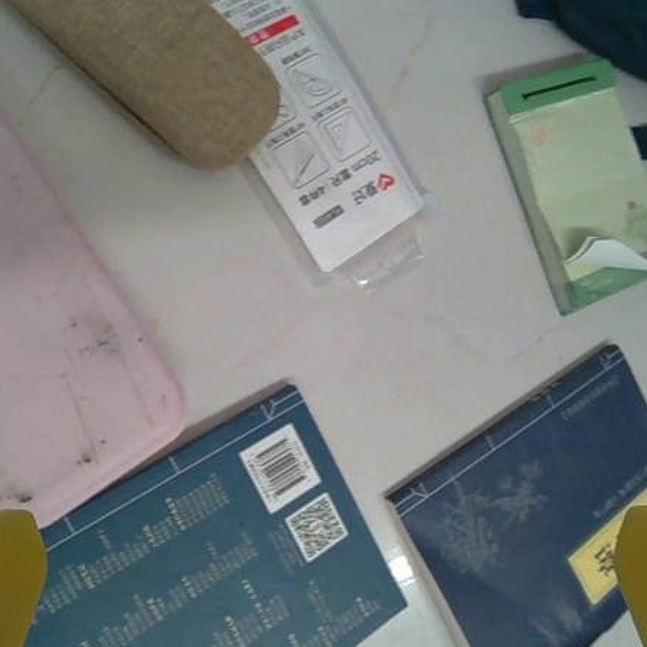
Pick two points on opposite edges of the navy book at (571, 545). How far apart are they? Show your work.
Physical size ≈ 13.6 cm
Opposite edges: (487, 426), (620, 615)
Size in pixels = √((620 - 487)² + (615 - 426)²) = 231 px
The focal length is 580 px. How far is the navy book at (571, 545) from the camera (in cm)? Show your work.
Distance = focal length × physical size / size in pixels = 580 × 13.6 / 231 = 34.1 cm
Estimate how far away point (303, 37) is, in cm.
30.8
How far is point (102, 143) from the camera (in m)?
0.27
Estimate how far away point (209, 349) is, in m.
0.28
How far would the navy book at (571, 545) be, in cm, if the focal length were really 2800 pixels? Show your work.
Distance = focal length × physical size / size in pixels = 2800 × 13.6 / 231 = 164.8 cm
